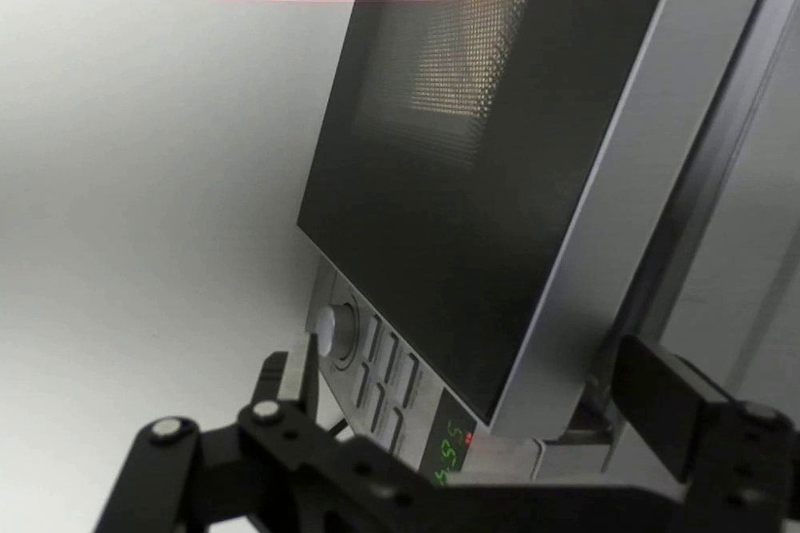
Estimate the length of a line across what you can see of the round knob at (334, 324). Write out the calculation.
True span: about 3.0 cm
Edge pixels: (333, 306), (338, 358)
Span in pixels = sqrt((338 - 333)^2 + (358 - 306)^2) = 52 px
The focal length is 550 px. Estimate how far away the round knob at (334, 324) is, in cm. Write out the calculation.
Depth = focal length * true span / span in pixels = 550 * 3.0 / 52 = 31.7 cm
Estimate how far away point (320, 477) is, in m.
0.090
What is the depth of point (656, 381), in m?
0.133
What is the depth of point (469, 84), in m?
0.199
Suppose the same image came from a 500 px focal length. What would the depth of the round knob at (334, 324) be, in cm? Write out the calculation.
Depth = focal length * true span / span in pixels = 500 * 3.0 / 52 = 28.8 cm
